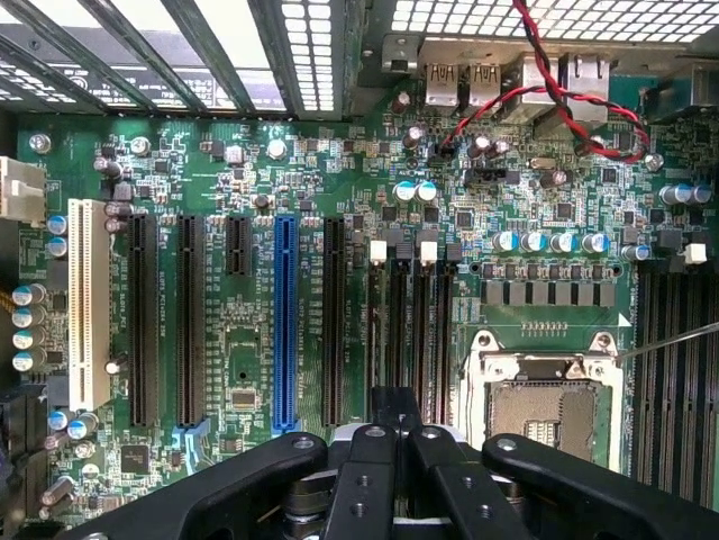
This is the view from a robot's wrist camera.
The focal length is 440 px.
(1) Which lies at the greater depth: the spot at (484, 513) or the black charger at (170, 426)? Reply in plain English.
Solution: I can't spot any black charger.
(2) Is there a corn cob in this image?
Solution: no
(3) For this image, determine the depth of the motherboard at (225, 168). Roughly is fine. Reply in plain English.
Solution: It's about 19 centimeters away.
